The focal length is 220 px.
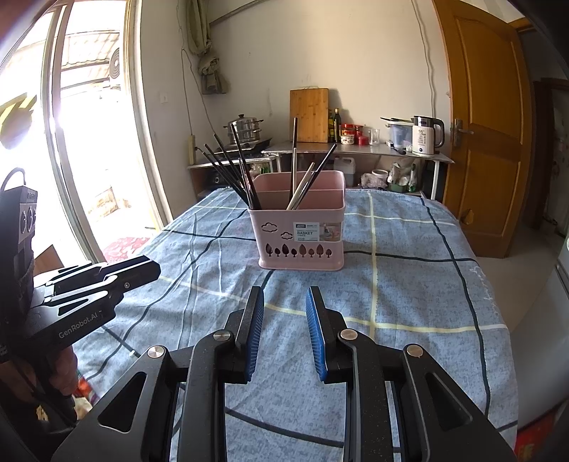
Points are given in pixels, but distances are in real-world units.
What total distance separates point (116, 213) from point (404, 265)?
421.7 cm

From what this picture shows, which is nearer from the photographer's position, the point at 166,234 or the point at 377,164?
the point at 166,234

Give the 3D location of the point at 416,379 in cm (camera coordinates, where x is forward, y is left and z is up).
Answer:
(5.0, -4.3, -4.5)

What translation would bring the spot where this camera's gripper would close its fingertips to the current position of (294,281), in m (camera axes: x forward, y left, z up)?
(0.210, -0.017, -0.031)

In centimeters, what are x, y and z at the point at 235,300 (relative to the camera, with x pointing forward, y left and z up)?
(31.5, 7.1, -9.3)

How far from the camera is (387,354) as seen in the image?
0.221ft

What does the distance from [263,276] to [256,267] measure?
0.029 metres

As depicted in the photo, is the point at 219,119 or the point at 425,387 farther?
the point at 219,119

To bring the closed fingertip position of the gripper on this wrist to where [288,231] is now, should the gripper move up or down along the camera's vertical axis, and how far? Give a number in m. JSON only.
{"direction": "up", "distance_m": 0.047}

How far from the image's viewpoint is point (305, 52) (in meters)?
1.237

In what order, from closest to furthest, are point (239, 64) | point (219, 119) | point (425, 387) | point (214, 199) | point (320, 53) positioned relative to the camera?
point (425, 387), point (214, 199), point (320, 53), point (239, 64), point (219, 119)

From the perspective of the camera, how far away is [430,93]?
42.24 inches

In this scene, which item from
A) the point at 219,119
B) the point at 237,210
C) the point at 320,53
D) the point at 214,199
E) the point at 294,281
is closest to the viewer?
the point at 294,281

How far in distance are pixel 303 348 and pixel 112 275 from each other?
21.7 centimetres

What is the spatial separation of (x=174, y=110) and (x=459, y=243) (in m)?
1.779

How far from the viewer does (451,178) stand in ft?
3.516

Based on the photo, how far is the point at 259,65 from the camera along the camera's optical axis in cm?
139.2

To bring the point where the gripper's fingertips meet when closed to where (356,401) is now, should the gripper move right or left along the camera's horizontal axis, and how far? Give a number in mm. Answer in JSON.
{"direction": "right", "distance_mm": 20}

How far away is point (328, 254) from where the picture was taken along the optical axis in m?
0.346

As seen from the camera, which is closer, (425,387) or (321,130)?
(425,387)

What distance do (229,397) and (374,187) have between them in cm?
154.0

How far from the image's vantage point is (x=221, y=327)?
27.4cm

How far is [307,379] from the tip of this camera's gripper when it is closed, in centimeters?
14.0

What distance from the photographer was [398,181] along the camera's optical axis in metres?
1.415

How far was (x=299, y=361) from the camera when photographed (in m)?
0.222

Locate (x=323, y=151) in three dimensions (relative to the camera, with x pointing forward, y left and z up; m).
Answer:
(1.211, -0.235, 0.513)

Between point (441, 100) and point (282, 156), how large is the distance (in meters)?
1.332
